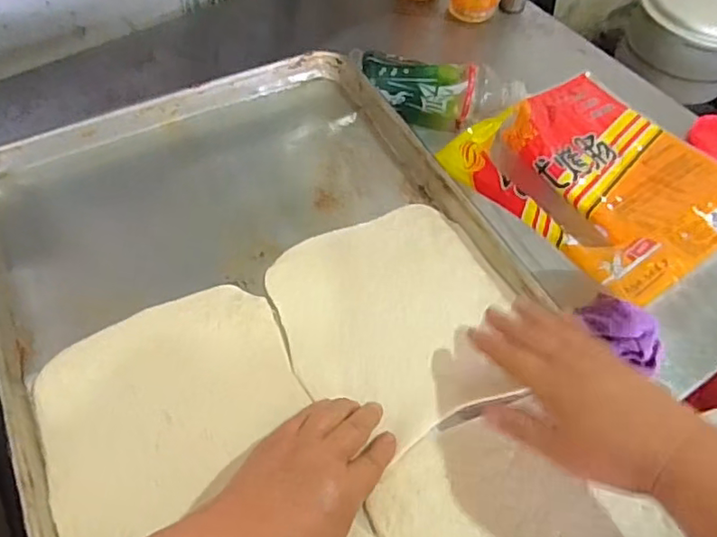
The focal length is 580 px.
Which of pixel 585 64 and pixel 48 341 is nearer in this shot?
pixel 48 341

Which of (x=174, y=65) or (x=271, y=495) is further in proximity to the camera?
(x=174, y=65)

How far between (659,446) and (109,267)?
0.43m

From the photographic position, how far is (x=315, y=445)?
372 mm

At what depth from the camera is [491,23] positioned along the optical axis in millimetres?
888

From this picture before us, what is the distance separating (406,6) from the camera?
920 mm

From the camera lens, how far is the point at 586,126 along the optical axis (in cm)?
71.4

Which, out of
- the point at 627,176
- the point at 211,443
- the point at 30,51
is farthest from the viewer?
the point at 30,51

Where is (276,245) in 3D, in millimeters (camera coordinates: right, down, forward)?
(-74, -20, 513)

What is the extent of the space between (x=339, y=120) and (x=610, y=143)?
329mm

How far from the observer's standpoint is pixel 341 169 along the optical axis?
22.28 inches

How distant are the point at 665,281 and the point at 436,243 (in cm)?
23.5

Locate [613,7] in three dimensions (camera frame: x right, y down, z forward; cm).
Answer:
(67.2, -69.7, 160.9)

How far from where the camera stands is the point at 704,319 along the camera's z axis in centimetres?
63.8

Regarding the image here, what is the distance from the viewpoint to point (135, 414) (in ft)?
1.36

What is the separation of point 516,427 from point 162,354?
262 mm

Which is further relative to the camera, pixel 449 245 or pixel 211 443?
pixel 449 245

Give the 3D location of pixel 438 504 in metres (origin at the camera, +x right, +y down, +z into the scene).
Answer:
(0.053, 0.161, 0.411)

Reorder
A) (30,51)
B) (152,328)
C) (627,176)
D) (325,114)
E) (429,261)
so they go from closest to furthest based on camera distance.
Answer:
(152,328) → (429,261) → (325,114) → (627,176) → (30,51)

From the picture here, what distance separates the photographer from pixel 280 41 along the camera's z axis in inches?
35.84

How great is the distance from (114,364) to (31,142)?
0.25 meters

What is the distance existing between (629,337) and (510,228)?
179 mm

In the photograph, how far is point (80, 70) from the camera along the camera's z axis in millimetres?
782
